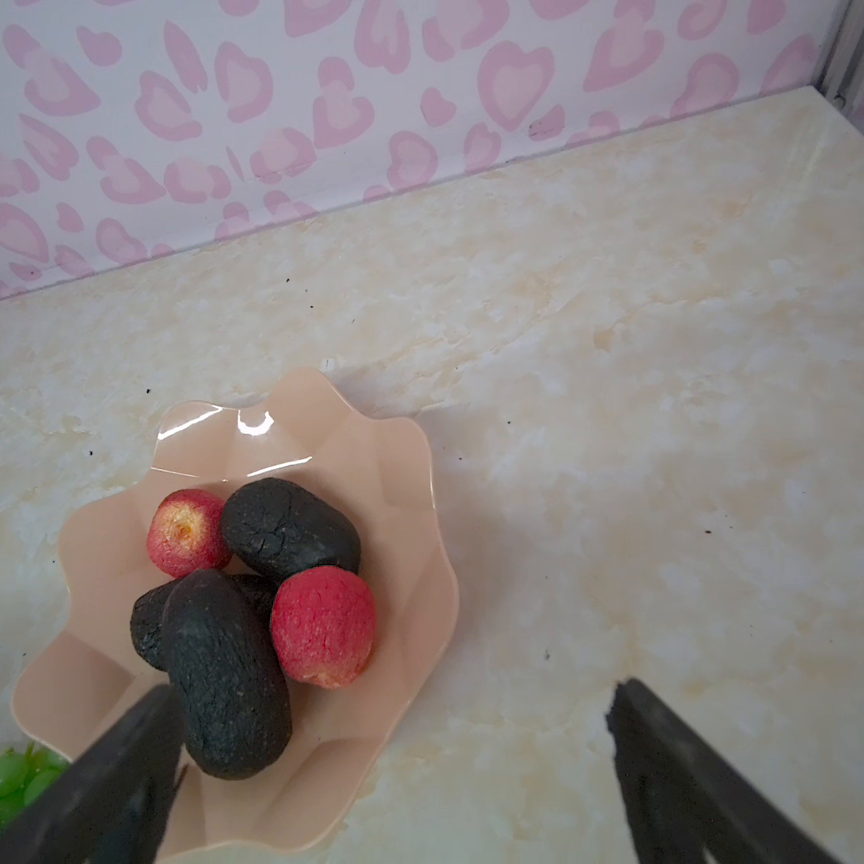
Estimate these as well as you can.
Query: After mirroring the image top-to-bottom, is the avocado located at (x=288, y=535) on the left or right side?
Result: left
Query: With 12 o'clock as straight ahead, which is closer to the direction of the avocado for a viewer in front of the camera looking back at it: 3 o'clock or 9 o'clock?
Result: 3 o'clock
